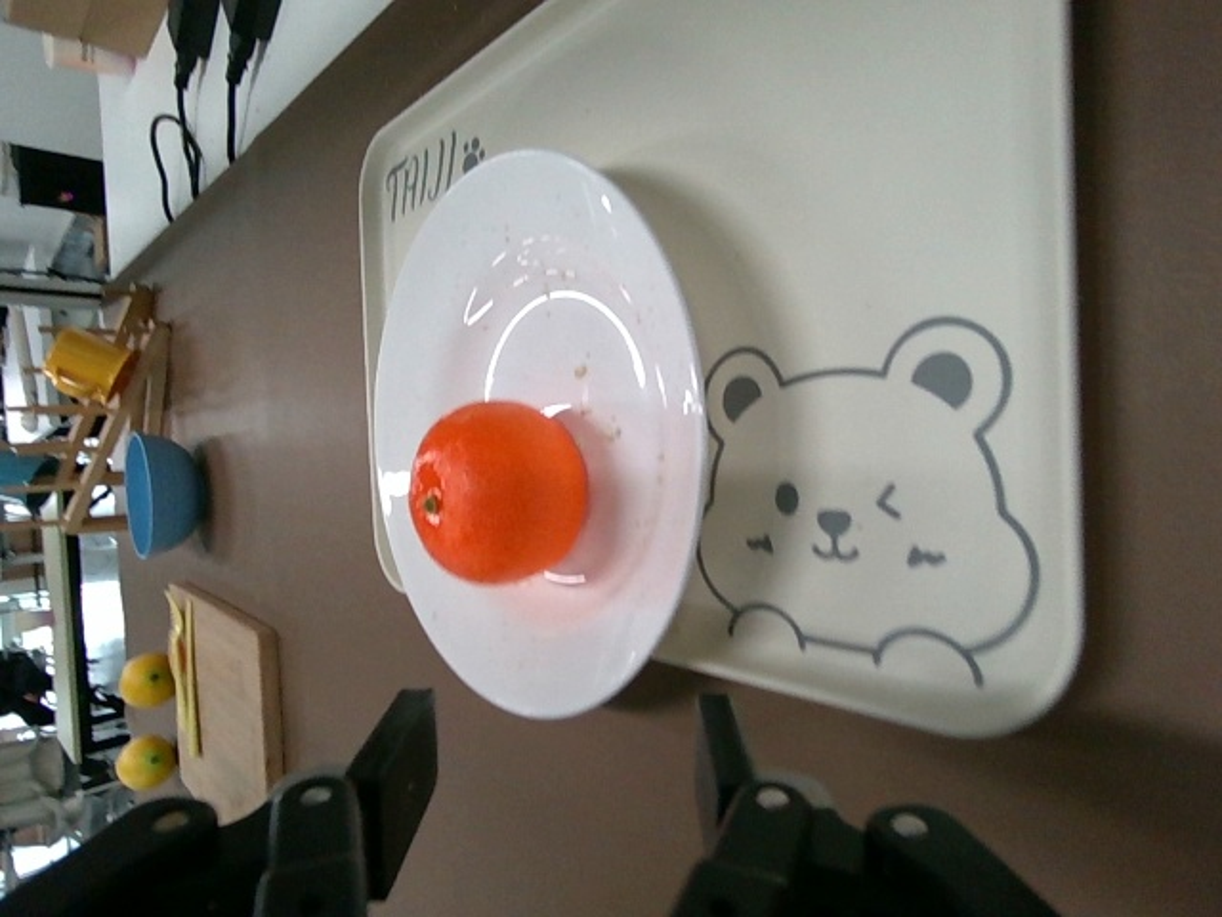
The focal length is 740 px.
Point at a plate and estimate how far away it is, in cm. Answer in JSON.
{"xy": [537, 295], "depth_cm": 33.0}
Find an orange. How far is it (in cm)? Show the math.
Position in the image: (499, 495)
Opposite edges: (498, 402), (498, 581)
Size in pixels = 581 − 402 = 179 px
True size ≈ 6.8 cm
Distance from the camera = focal length × true size ÷ size in pixels = 740 × 6.8 ÷ 179 = 28.1 cm
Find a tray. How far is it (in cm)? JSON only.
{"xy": [846, 170], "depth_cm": 22.3}
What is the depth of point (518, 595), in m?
0.33
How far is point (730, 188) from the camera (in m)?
0.26
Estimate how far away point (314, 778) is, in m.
0.12
